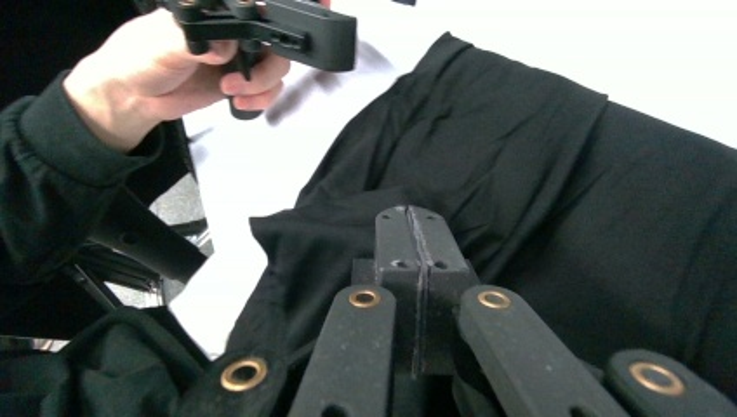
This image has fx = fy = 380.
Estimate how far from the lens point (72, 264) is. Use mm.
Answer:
approx. 1251 mm
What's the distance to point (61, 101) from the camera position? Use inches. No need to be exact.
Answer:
approx. 10 in
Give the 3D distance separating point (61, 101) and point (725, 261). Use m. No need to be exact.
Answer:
approx. 0.36 m
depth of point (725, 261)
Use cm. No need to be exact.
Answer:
approx. 12 cm
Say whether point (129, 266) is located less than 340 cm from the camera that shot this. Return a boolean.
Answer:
true
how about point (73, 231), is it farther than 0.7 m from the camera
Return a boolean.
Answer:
false
